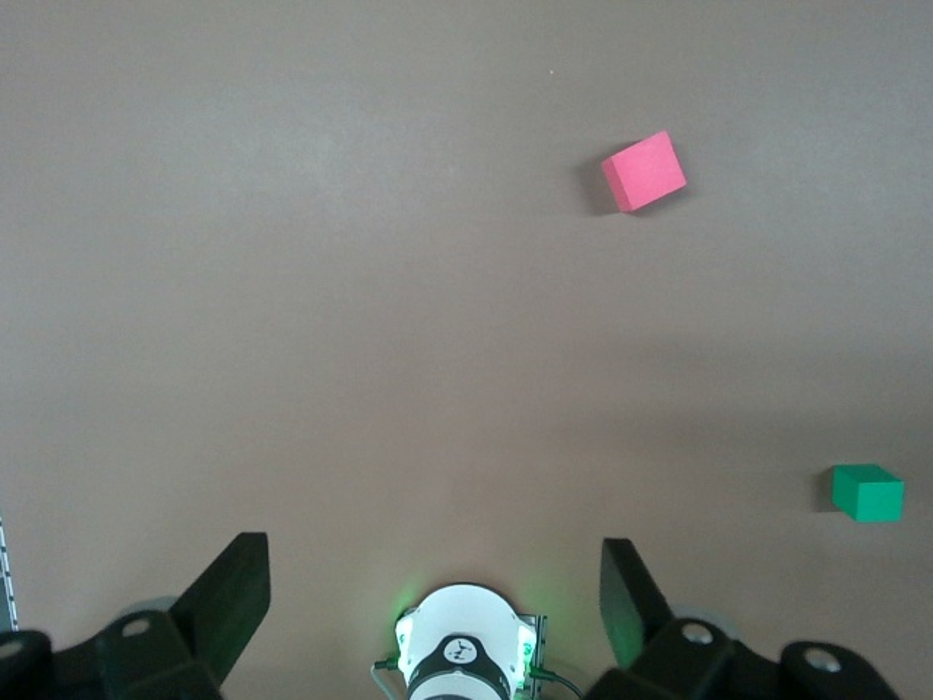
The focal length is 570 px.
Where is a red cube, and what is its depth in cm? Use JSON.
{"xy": [645, 171], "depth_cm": 57.9}
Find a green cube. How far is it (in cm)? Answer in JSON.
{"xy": [868, 492], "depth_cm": 64.3}
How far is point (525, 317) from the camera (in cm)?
67.2
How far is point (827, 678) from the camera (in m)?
0.091
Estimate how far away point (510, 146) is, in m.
0.632
